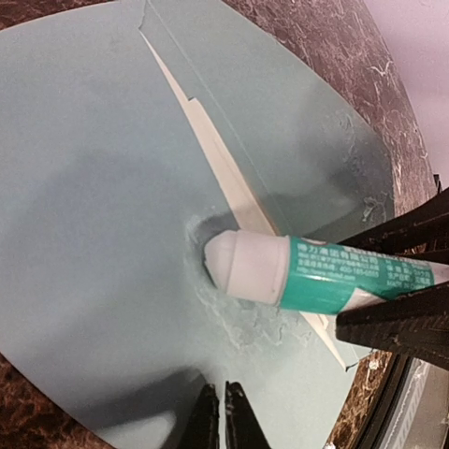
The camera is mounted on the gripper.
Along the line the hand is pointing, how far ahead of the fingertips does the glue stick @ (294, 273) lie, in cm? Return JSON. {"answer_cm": 1.2}
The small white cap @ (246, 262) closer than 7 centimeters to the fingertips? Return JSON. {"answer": true}
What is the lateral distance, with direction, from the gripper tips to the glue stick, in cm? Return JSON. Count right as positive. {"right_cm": 2.0}
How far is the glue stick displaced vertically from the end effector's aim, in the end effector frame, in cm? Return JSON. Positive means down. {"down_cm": -3.9}
